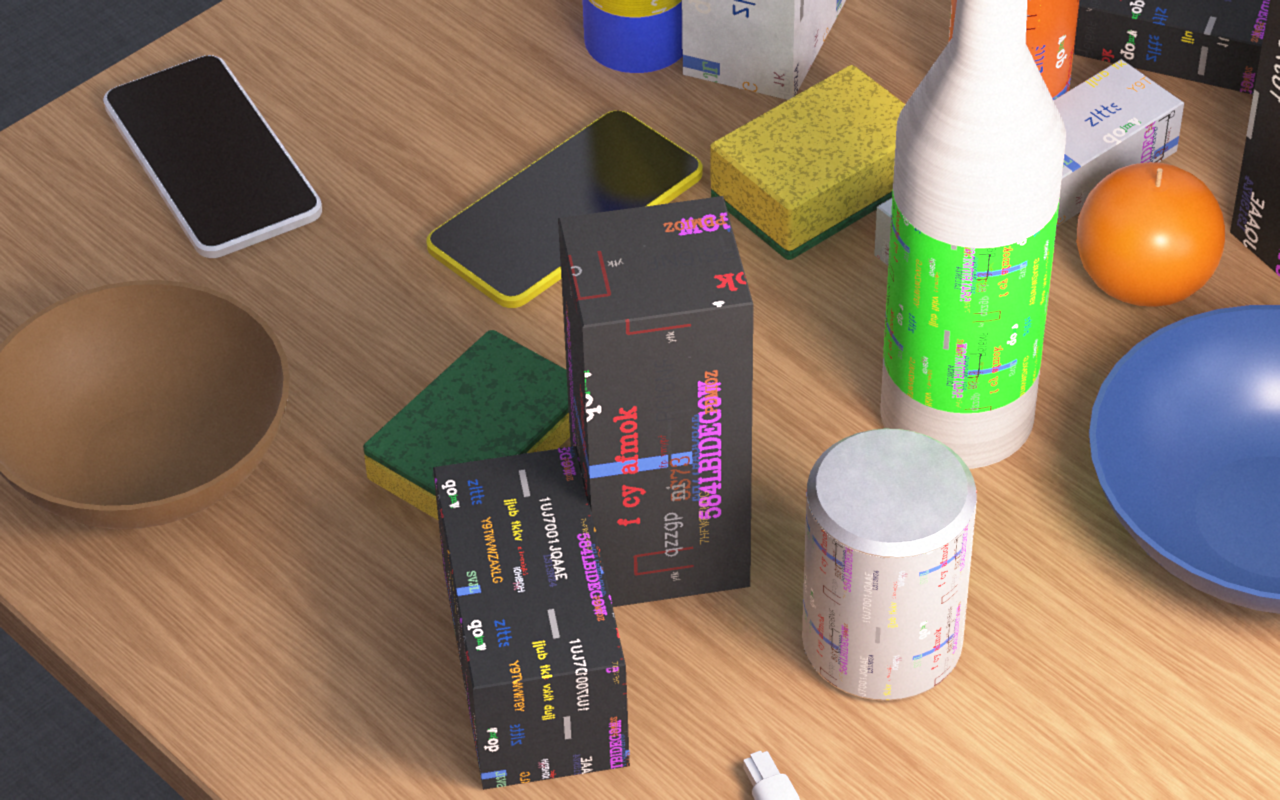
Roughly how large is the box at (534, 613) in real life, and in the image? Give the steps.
Actual size: about 14.8 cm
Endpoints: (506, 456), (563, 776)
Size in pixels = sqrt((563 - 506)^2 + (776 - 456)^2) = 325 px
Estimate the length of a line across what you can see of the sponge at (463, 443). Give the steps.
Actual size: about 10.3 cm
Endpoints: (403, 498), (552, 362)
Size in pixels = sqrt((552 - 403)^2 + (498 - 362)^2) = 202 px
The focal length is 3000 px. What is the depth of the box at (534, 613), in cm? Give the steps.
Distance from the camera = focal length * actual size / size in pixels = 3000 * 14.8 / 325 = 136.6 cm
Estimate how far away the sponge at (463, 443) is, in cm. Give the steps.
Distance from the camera = focal length * actual size / size in pixels = 3000 * 10.3 / 202 = 153.0 cm
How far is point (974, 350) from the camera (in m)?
1.398
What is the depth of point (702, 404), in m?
1.312
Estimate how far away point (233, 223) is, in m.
1.575
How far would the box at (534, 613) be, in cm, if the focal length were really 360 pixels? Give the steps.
Distance from the camera = focal length * actual size / size in pixels = 360 * 14.8 / 325 = 16.4 cm
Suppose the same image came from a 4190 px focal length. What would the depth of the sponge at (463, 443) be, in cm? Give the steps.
Distance from the camera = focal length * actual size / size in pixels = 4190 * 10.3 / 202 = 213.6 cm
